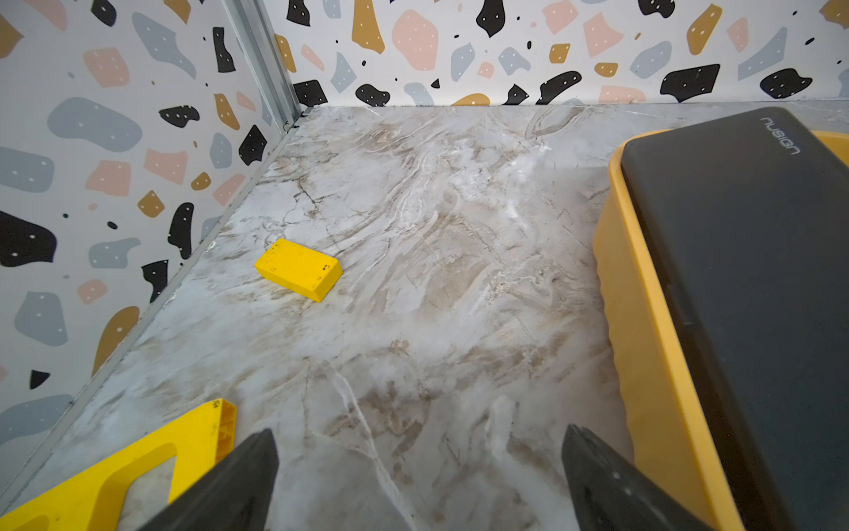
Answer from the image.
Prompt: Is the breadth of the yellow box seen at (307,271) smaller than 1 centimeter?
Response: no

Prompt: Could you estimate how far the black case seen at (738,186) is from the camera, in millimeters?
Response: About 132 millimeters from the camera.

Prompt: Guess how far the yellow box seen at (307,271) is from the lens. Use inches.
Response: 8.7 inches.

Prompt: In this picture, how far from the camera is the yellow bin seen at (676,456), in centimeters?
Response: 10.1 centimeters.

